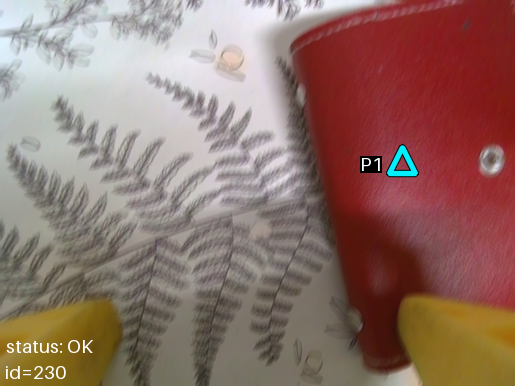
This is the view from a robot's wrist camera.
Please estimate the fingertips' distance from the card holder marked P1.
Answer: 59mm
